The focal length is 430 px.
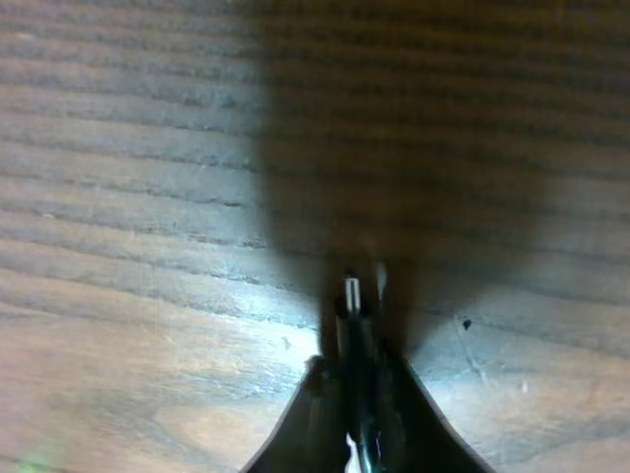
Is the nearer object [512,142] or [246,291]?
[512,142]

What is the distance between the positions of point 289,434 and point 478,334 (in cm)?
4.4

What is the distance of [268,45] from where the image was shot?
0.212ft

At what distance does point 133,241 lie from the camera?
89 millimetres

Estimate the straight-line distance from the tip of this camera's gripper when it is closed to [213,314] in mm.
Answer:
34

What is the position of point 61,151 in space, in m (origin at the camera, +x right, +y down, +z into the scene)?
(-0.046, -0.016, 0.081)

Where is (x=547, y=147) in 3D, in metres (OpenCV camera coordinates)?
(0.036, -0.014, 0.064)

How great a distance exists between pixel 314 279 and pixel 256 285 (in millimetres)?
13

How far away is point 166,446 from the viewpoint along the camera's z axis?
0.13m

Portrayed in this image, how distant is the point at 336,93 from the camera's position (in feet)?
0.22

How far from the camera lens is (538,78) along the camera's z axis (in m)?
0.06

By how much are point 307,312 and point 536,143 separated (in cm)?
5.4

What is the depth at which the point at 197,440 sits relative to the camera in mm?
124

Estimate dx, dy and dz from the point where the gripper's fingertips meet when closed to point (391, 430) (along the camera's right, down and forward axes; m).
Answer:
(0.006, -0.003, -0.025)

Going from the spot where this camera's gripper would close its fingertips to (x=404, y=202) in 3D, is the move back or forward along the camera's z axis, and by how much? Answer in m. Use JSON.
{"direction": "back", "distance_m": 0.021}

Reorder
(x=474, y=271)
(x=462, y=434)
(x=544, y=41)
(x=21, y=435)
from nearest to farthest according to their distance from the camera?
(x=544, y=41) < (x=474, y=271) < (x=462, y=434) < (x=21, y=435)

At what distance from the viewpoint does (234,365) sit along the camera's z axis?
10.4 centimetres

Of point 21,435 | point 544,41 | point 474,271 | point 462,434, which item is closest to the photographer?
point 544,41

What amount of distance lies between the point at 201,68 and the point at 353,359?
6.2cm

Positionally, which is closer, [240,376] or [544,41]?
[544,41]

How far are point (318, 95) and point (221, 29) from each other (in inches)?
0.67

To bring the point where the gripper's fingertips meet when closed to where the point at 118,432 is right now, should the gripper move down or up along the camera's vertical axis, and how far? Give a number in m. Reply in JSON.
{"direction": "down", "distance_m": 0.023}

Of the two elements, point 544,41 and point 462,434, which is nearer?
point 544,41

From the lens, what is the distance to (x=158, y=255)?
0.296ft

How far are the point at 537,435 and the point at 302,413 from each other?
0.07 m

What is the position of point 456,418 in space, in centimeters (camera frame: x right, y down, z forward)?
(3.4, 4.4, 10.0)

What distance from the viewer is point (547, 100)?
0.06 m
